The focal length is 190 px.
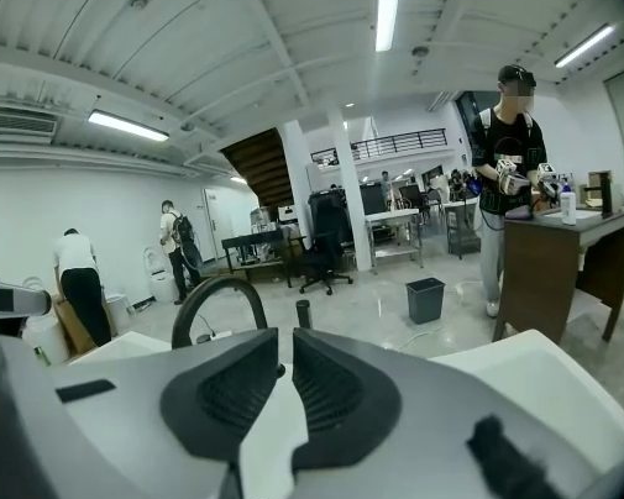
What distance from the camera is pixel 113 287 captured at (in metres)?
2.067

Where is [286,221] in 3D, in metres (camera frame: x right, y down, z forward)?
(-0.558, -0.605, 4.004)

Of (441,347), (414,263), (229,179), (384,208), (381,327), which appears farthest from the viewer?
(229,179)

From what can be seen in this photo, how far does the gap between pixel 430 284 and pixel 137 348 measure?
6.228 ft

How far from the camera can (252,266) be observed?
2964 mm

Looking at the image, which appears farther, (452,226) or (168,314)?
(452,226)

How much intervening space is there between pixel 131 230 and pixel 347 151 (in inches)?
159.70

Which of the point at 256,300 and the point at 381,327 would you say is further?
the point at 381,327

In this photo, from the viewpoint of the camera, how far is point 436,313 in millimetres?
1359

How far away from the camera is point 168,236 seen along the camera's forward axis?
2.578 m

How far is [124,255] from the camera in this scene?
233.0 centimetres

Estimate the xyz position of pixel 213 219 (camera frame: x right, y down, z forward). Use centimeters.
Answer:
(-270.2, -82.1, 462.9)

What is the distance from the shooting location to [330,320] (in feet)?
5.641

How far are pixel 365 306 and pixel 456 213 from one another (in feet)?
6.708

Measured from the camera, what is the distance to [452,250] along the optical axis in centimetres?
270.4

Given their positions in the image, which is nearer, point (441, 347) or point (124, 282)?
point (441, 347)

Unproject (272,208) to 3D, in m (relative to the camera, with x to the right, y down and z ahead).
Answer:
(-0.941, -0.999, 4.348)

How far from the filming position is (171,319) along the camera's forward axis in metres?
2.046

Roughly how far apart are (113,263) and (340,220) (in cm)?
382.4

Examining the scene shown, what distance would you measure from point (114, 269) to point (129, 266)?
0.962 ft

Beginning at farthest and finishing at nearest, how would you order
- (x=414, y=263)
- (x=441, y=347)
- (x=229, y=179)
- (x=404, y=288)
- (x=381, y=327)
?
1. (x=229, y=179)
2. (x=414, y=263)
3. (x=404, y=288)
4. (x=381, y=327)
5. (x=441, y=347)

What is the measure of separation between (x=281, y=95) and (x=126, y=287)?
419.6 cm

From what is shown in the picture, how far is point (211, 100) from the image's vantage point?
199.5cm
